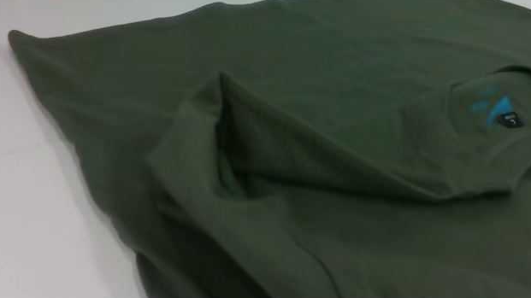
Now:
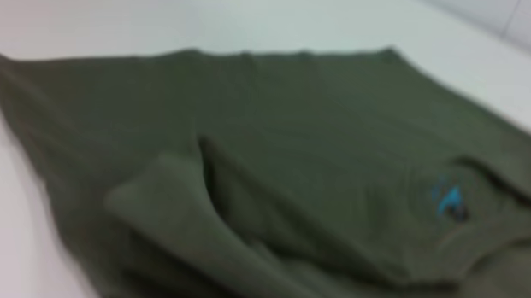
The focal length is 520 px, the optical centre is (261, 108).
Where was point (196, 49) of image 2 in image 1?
[220, 4]
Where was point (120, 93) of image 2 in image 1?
[146, 56]
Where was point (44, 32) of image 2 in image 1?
[68, 10]
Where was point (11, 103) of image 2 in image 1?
[40, 80]
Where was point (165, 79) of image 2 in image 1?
[191, 36]
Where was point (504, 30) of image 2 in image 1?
out of view
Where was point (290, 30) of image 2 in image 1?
out of view
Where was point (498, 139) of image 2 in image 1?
out of view
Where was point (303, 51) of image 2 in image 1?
out of view
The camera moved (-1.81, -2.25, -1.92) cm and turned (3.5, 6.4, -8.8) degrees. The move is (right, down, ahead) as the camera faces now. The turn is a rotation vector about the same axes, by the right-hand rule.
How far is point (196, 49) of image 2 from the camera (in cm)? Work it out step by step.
Match in image 1: (220, 4)
Lens distortion: small
Corrected for the turn = (220, 4) rotated by (-3.5, -6.4, 8.8) degrees = (176, 26)
Disparity in y = 26 - 49 = -23 px
Pixels from centre = 26 - 108 = -82 px
Depth = (focal length × move down - pixels from centre × move ahead) / disparity = (520 × (-2.25) - (-82) × (-1.92)) / (-23) = (-1170 - 157.44) / (-23) = -1327.44 / (-23) = 57.7 cm
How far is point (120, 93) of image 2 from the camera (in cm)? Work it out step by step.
Match in image 1: (146, 56)
Lens distortion: small
Corrected for the turn = (146, 56) rotated by (-3.5, -6.4, 8.8) degrees = (92, 65)
Disparity in x = 92 - 120 = -28 px
Pixels from centre = 92 - 261 = -169 px
Depth = (focal length × move right - pixels from centre × move ahead) / disparity = (520 × (-1.81) - (-169) × (-1.92)) / (-28) = (-941.2 - 324.48) / (-28) = -1265.68 / (-28) = 45.2 cm
